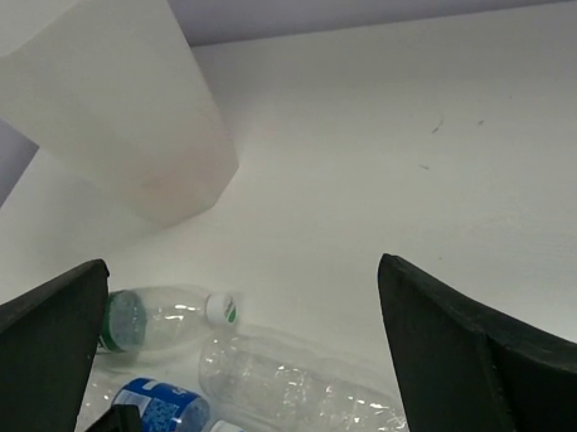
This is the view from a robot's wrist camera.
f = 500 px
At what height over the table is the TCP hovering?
Approx. 12.0 in.
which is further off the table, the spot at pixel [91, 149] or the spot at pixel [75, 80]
The spot at pixel [75, 80].
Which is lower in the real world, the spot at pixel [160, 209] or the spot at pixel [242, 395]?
The spot at pixel [242, 395].
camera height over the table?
Approx. 16.7 in.
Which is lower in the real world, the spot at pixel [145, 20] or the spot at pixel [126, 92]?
The spot at pixel [126, 92].
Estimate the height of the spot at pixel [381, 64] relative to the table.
Approx. 0.0 in.
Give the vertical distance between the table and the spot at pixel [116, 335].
Approx. 1.9 in.
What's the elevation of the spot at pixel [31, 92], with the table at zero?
Approx. 9.6 in.
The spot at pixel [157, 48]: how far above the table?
Approx. 8.0 in.
